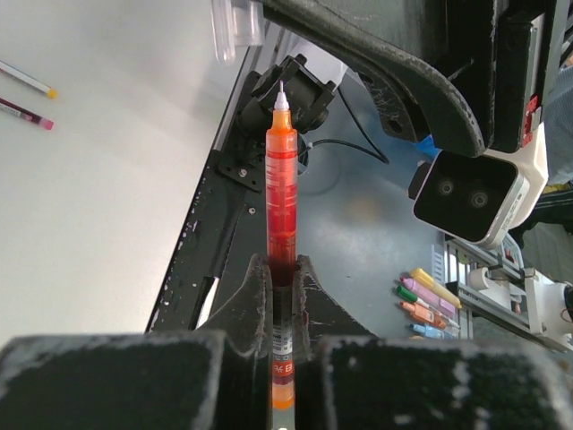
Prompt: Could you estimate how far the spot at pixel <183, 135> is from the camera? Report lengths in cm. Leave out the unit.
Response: 50.8

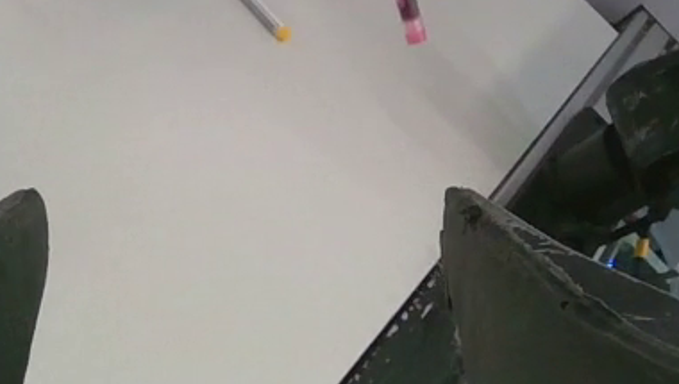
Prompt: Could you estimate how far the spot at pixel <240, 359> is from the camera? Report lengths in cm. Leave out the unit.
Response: 42.2

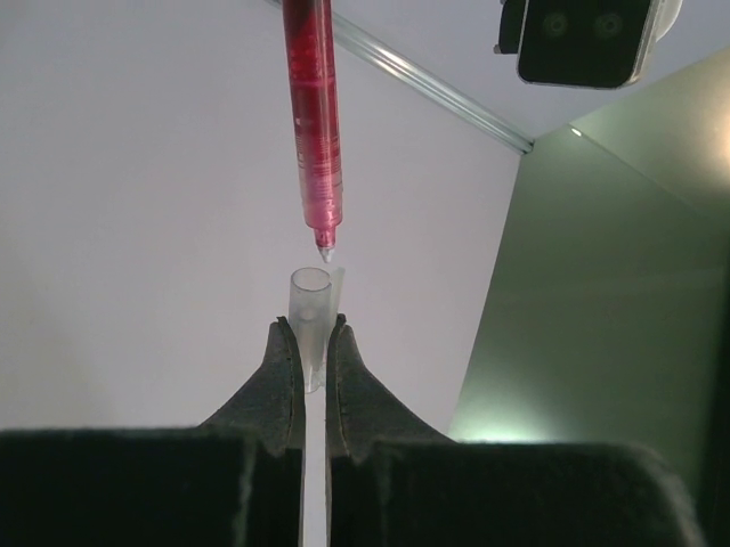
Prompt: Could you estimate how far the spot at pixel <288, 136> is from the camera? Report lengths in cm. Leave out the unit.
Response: 83.7

